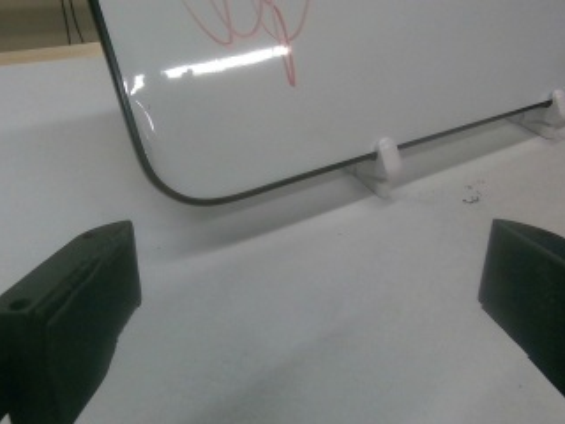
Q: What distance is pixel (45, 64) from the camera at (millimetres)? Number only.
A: 331
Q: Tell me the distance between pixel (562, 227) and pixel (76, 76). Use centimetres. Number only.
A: 37
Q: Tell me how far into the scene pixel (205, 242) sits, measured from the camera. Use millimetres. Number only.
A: 199
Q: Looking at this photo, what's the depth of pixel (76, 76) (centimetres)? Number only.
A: 32
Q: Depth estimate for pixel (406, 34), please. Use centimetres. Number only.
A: 23
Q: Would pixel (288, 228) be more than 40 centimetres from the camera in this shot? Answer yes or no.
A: No
